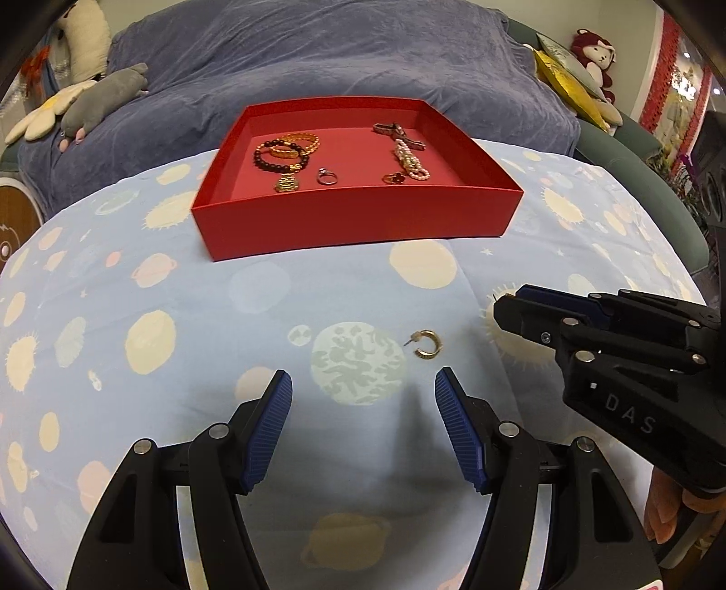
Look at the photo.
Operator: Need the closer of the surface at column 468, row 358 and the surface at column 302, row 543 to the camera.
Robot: surface at column 302, row 543
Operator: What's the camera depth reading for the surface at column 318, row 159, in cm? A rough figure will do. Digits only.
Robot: 27
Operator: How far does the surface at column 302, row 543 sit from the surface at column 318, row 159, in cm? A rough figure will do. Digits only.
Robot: 32
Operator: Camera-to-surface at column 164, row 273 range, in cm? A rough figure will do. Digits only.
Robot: 17
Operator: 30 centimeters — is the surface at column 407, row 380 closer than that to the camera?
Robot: yes
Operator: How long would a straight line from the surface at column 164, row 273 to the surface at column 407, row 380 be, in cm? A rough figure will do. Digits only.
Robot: 19
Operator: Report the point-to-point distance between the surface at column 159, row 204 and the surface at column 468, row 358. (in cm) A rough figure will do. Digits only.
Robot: 32
